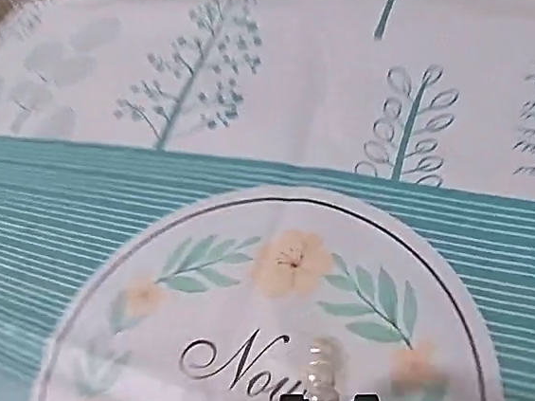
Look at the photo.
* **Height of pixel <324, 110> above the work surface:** 0 millimetres
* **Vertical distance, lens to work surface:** 210 millimetres
